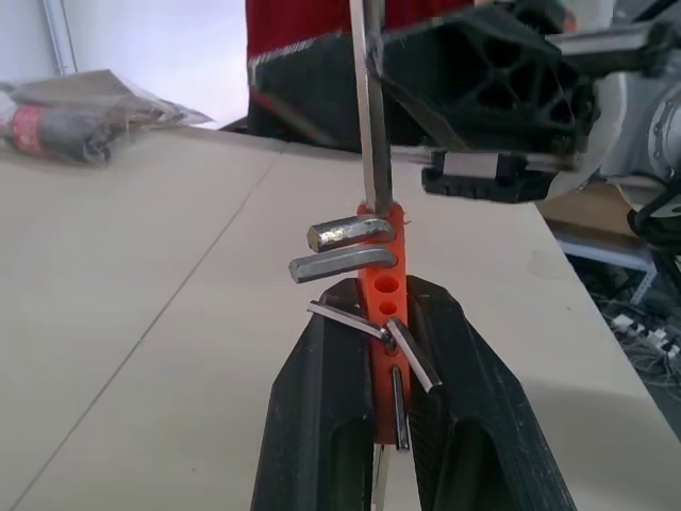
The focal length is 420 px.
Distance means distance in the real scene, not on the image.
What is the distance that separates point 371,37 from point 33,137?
57.1 cm

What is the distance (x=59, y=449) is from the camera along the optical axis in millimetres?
227

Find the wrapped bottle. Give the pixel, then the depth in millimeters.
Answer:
(64,122), 505 millimeters

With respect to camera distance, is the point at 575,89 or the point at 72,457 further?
the point at 72,457

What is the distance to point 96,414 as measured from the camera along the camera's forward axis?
24.6 cm

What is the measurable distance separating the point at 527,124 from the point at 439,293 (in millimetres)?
42

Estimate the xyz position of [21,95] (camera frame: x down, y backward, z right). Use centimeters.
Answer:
(-20.3, -52.4, -40.3)

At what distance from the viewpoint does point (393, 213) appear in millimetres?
80

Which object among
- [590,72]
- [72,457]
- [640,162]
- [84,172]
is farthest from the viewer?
[84,172]

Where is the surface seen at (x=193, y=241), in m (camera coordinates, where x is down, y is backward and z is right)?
(-0.015, -0.414, -0.145)

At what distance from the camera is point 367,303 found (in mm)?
77

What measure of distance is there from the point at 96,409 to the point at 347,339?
0.24 metres

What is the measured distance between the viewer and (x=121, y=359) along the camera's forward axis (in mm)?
283

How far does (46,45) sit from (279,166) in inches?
25.73

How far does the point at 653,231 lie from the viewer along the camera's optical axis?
0.21 meters

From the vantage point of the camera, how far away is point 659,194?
0.19 meters

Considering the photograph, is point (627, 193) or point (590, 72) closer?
point (590, 72)

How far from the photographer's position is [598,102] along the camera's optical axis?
103mm
